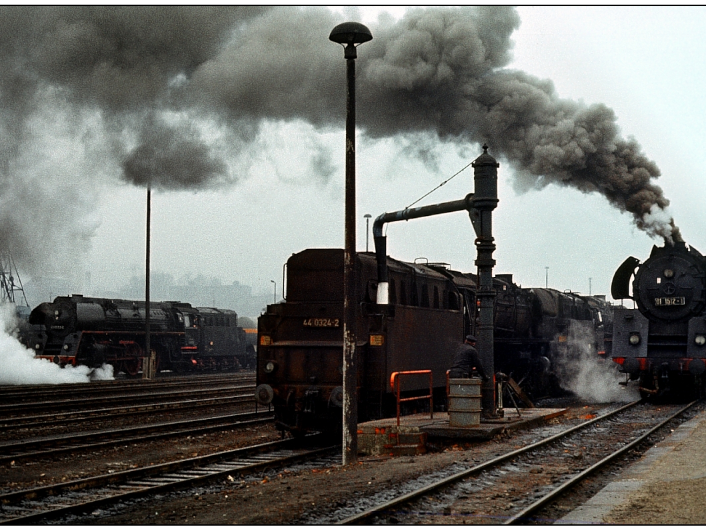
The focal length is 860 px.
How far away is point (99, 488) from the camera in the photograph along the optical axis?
10.3 meters

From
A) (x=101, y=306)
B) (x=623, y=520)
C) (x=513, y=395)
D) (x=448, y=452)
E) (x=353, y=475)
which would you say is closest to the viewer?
(x=623, y=520)

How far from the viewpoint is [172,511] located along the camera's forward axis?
28.7 ft

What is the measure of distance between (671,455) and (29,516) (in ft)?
27.4

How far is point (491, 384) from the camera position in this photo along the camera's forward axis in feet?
49.0

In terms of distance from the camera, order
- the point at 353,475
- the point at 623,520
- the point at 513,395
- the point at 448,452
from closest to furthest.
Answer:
1. the point at 623,520
2. the point at 353,475
3. the point at 448,452
4. the point at 513,395

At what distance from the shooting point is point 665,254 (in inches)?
846

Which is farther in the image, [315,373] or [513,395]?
[513,395]

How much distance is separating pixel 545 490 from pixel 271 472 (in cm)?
385

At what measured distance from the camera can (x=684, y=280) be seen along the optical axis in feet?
69.1

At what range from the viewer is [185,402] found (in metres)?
21.4

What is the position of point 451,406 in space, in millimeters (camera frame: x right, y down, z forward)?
(1578, 2293, 13803)

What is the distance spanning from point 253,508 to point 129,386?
807 inches

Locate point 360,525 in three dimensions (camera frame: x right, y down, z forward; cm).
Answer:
(7, 237, 777)

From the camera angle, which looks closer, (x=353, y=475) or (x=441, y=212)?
(x=353, y=475)

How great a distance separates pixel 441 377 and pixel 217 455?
20.2ft

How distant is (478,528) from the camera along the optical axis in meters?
7.59

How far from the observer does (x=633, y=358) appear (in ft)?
69.0

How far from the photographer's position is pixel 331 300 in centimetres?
1429

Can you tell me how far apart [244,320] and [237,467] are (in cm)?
3808

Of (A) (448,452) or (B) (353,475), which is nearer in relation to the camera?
(B) (353,475)

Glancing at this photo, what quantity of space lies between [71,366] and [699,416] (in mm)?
22960

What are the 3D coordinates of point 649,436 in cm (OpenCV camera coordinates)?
(511, 296, 1481)
